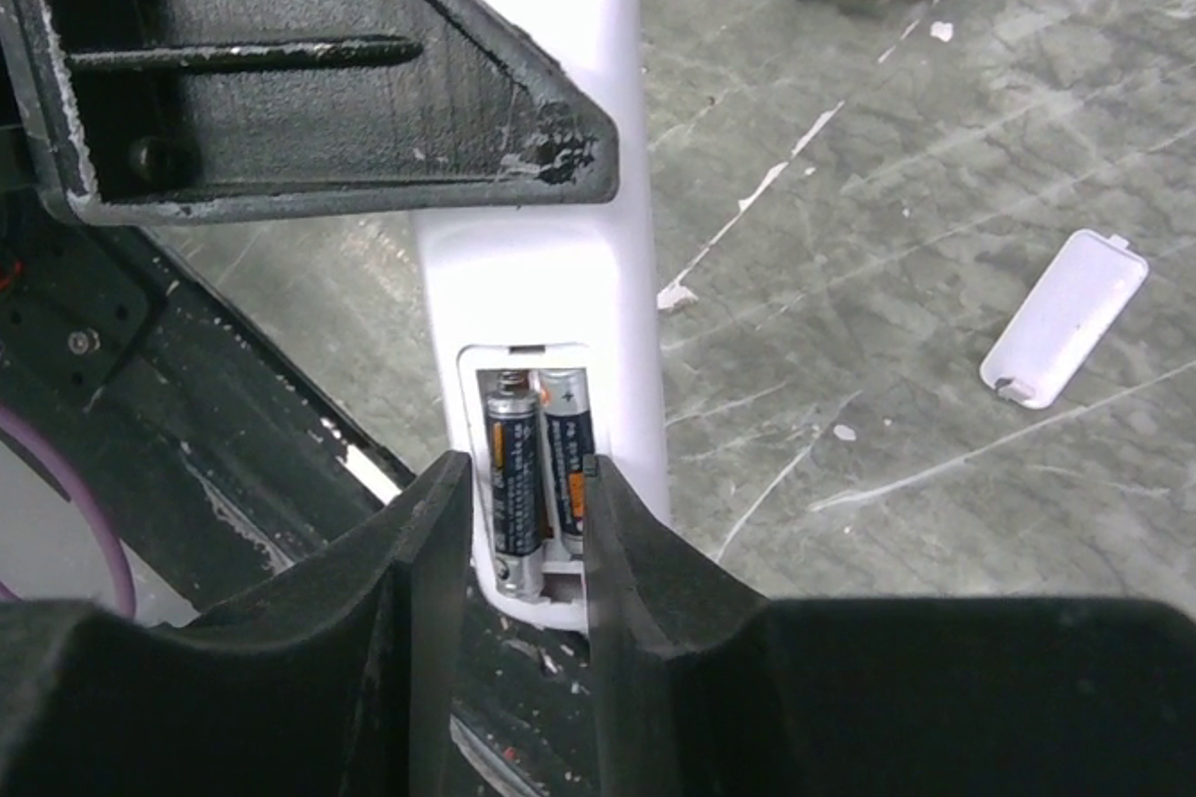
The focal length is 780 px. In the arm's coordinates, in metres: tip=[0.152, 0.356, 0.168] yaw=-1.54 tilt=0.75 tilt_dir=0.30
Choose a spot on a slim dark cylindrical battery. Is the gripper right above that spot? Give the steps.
Slim dark cylindrical battery: at (508, 404)
Going straight down, the gripper lands at: (523, 462)
Error right in the image ≈ -0.002 m
Error up in the image ≈ 0.012 m
Image right, in the arm's axes = (cos(yaw), sin(yaw)) = (cos(-1.54), sin(-1.54)) = (0.031, -1.000)
Image up, in the arm's axes = (-sin(yaw), cos(yaw)) = (1.000, 0.031)
Move = error right × image right + error up × image up = -0.002 × (0.031, -1.000) + 0.012 × (1.000, 0.031) = (0.012, 0.002) m
Goal = tip + move = (0.152, 0.356) + (0.012, 0.002) = (0.164, 0.358) m
Length of the move = √(0.012² + 0.002²) = 0.012 m
Lined up (within 0.02 m)? 0.012 < 0.02, so yes
